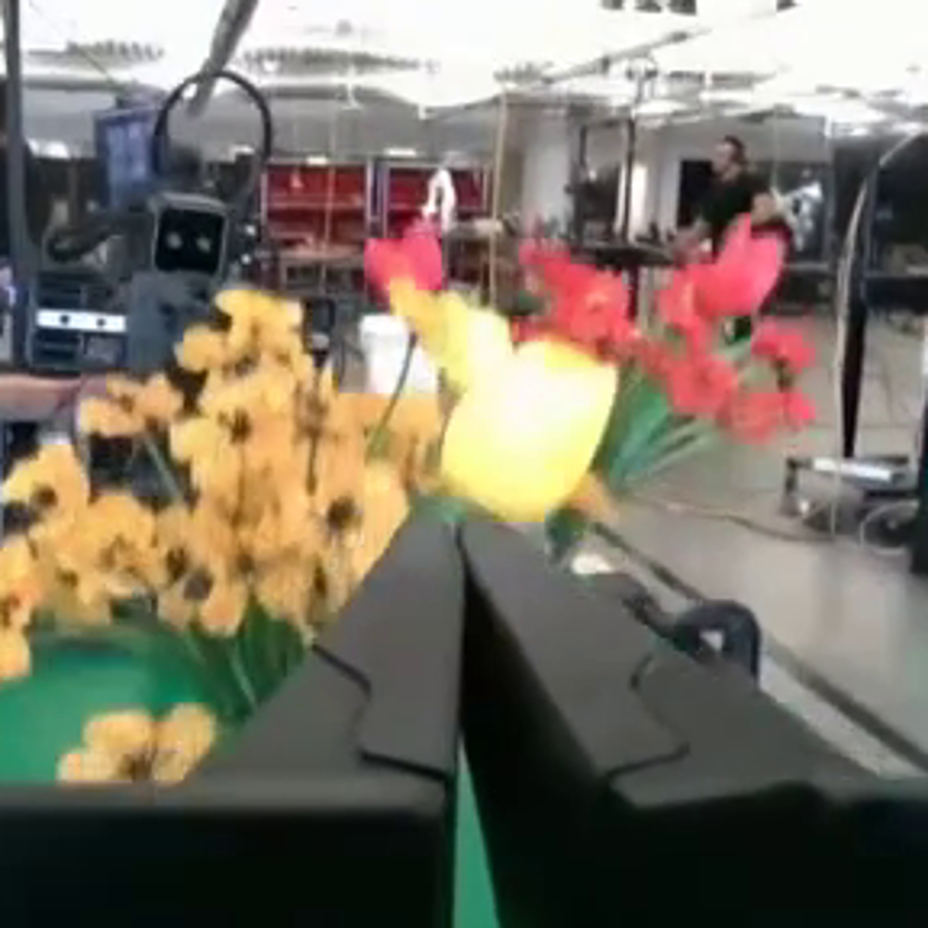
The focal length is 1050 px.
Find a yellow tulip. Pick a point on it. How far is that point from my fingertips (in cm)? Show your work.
Where the fingertips would meet: at (435, 577), depth ~ 10.9 cm
Yellow tulip: at (526, 420), depth ~ 26.1 cm
Ahead = object depth - fingertip depth = 26.1 - 10.9 = 15.2 cm
Right of the fingertips ~ 3.8 cm
Down from the fingertips ~ -1.3 cm
Straight-line distance = sqrt(ahead**2 + right**2 + down**2) = sqrt(15.2**2 + 3.8**2 + (-1.3)**2) = 15.7 cm
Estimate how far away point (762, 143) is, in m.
5.015
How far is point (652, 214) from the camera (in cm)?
508.2
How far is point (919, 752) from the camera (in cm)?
239.3
